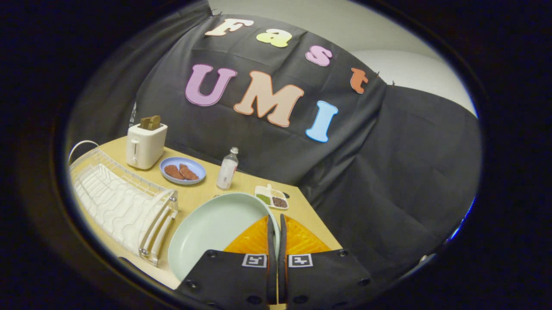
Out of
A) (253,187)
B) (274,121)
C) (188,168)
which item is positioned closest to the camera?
(188,168)

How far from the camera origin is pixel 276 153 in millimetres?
865

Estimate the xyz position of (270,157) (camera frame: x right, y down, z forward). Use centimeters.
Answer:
(-5.1, -2.3, 86.5)

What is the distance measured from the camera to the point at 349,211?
894mm

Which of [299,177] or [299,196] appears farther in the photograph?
[299,177]

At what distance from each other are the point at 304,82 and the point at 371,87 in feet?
2.247

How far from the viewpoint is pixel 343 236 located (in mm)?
833

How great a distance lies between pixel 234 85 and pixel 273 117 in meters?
0.324

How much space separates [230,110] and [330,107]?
0.642 metres

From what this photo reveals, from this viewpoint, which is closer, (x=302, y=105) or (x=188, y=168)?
(x=188, y=168)

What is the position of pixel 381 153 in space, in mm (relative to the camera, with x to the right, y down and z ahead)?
(773, -57, 851)

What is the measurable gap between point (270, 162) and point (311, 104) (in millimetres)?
498

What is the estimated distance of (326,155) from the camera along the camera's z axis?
35.80 inches

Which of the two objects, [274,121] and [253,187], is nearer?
[253,187]

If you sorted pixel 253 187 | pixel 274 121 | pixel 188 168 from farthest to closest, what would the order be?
pixel 274 121 > pixel 253 187 > pixel 188 168

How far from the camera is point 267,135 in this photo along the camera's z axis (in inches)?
32.27

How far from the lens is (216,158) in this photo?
0.799m

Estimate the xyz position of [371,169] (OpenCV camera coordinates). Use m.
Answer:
(0.692, 0.075, 0.882)

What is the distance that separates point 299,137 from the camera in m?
0.867

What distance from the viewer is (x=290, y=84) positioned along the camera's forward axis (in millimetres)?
751

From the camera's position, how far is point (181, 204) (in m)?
0.368

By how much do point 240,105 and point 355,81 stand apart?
2.981 ft

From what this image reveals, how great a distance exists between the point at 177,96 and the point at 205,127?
318 mm
